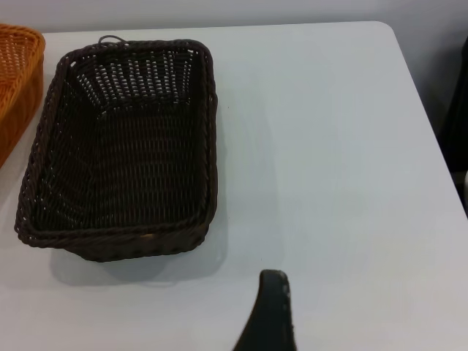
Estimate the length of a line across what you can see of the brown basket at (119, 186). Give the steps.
Actual span: about 20.7 cm
Edges: (31, 151), (215, 151)
Span in the image = 215 - 31 = 184 px
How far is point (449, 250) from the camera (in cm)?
51.7
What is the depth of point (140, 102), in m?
0.667
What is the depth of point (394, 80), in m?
0.685
